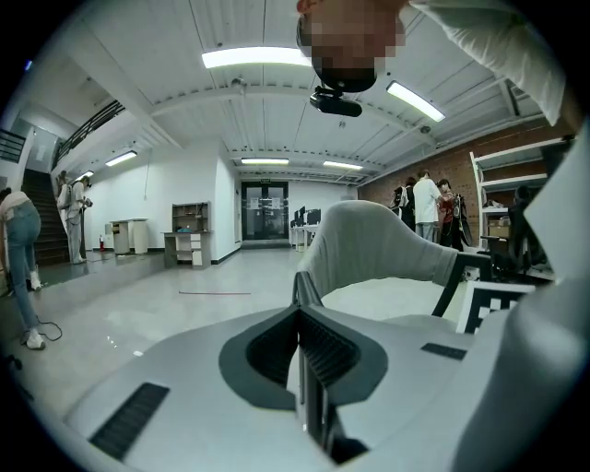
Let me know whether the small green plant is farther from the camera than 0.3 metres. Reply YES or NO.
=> Not found.
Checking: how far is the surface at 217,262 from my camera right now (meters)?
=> 2.92 metres.
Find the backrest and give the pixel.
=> 379,243
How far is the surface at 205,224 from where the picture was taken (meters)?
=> 2.73 metres.
